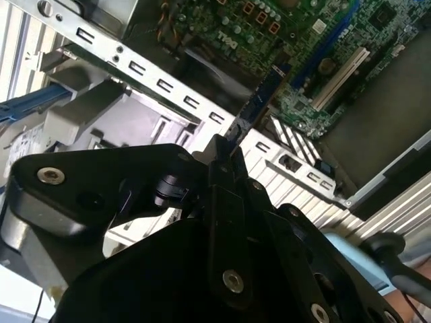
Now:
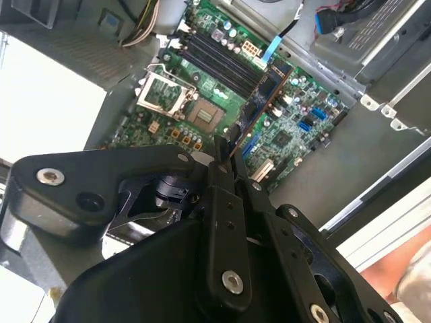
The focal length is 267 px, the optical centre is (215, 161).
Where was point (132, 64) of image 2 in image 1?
out of view
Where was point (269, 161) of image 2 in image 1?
[363, 49]
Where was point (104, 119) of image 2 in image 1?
out of view
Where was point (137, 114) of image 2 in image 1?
out of view
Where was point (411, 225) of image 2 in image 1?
out of view
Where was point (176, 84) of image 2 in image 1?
out of view
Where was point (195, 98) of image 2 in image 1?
out of view
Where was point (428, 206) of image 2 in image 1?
out of view
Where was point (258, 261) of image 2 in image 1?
on the gripper
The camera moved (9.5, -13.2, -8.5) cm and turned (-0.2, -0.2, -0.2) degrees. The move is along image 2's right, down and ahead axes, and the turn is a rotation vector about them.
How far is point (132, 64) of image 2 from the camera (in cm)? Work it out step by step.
Same point in image 1: out of view, so can't triangulate
Depth by eye: about 28.7 cm
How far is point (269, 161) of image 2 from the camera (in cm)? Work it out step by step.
Same point in image 1: (363, 49)
Lens distortion: small
With the camera's turn undone = (363, 49) rotated by (0.2, 0.2, 0.2) degrees = (365, 48)
Disparity in y = 48 - 161 = -113 px
Pixels from centre = 48 - 161 = -113 px
Depth = (focal length * move down - pixels from centre * move ahead) / disparity = (267 * (-13.2) - (-113) * (-8.5)) / (-113) = (-3524.4 - 960.5) / (-113) = -4484.9 / (-113) = 39.7 cm
